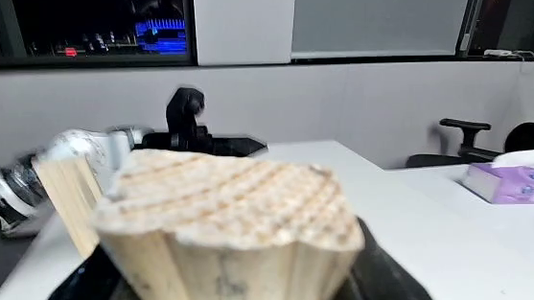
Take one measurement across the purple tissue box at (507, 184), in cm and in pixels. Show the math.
Actual size ≈ 7.4 cm
Endpoints: (506, 203), (508, 166)
Size in pixels = √((508 − 506)² + (203 − 166)²) = 37 px
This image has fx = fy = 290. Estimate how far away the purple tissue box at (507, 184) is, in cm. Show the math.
Distance from the camera = focal length × actual size ÷ size in pixels = 290 × 7.4 ÷ 37 = 58.0 cm
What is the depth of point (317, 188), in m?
0.067
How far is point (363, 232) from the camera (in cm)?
7.1
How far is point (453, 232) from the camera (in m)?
0.513
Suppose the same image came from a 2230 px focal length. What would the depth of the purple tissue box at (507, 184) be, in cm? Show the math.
Distance from the camera = focal length × actual size ÷ size in pixels = 2230 × 7.4 ÷ 37 = 446.0 cm
